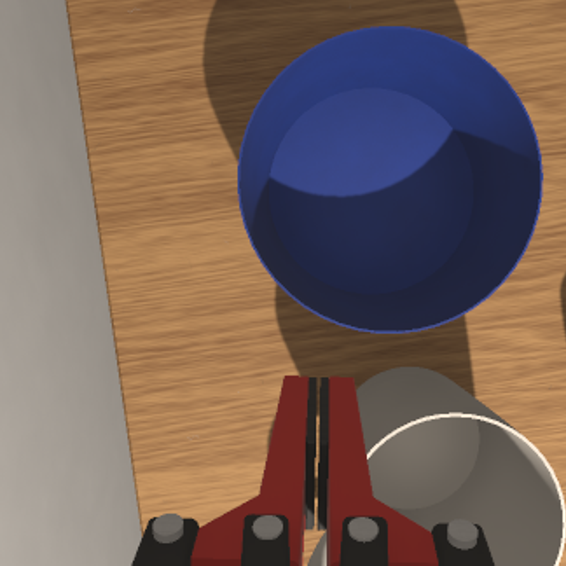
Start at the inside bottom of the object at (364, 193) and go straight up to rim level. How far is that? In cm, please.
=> 9 centimetres
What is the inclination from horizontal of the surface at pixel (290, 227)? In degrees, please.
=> 0 deg
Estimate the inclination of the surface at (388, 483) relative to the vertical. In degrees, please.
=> 90 deg
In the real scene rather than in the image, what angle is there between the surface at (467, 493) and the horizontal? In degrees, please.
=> 86 deg
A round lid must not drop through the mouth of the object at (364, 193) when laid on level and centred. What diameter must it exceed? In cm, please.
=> 14 centimetres
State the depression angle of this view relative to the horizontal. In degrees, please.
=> 85 deg
